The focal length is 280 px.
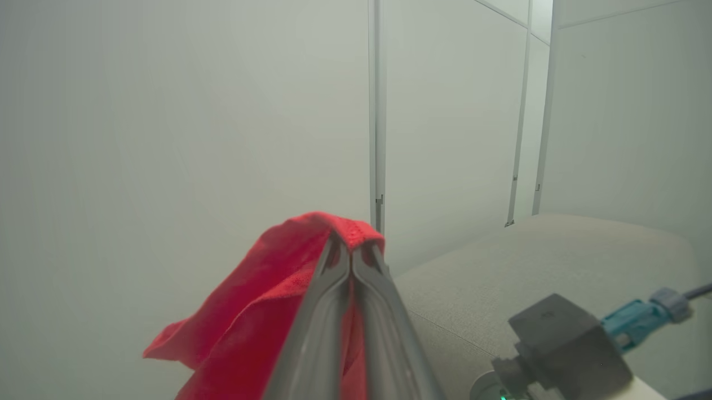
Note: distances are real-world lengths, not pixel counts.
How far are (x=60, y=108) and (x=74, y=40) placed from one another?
115 mm

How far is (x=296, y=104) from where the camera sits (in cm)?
71.0

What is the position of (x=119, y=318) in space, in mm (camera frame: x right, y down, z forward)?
(-478, 239, 523)

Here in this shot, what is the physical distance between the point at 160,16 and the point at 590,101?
1.55 meters

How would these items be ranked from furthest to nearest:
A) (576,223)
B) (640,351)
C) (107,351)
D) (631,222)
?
(631,222) → (576,223) → (107,351) → (640,351)

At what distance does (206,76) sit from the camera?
0.57 meters

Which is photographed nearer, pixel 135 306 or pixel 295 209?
pixel 135 306

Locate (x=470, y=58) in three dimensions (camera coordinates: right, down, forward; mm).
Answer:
(455, -564, 1103)

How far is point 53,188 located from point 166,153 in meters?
0.19

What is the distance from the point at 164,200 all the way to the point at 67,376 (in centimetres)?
38.3

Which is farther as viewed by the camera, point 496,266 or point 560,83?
point 560,83

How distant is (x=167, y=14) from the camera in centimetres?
51.0

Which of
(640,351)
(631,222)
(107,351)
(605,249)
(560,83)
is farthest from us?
(560,83)

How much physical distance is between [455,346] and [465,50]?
1064mm

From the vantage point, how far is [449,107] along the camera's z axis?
3.558 ft

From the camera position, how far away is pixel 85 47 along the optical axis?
1.458 ft

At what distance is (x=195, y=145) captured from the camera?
1.895 ft

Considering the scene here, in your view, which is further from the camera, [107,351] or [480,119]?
[480,119]

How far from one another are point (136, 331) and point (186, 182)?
1.084 ft

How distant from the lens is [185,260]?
1.943ft

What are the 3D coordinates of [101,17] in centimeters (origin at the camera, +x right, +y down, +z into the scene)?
(-43.5, -31.4, 45.0)

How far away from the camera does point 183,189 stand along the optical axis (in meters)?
0.57

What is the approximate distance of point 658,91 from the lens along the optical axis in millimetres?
980
